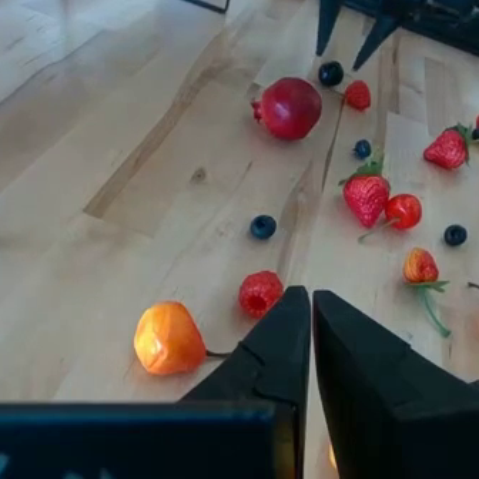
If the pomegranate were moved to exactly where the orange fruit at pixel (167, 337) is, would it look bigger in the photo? yes
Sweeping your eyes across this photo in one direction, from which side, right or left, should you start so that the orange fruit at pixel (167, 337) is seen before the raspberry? left
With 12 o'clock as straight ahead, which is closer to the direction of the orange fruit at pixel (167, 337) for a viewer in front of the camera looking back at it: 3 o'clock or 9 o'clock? 3 o'clock
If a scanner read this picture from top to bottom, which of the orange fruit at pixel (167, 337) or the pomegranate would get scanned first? the pomegranate
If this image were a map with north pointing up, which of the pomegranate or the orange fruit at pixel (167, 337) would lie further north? the pomegranate
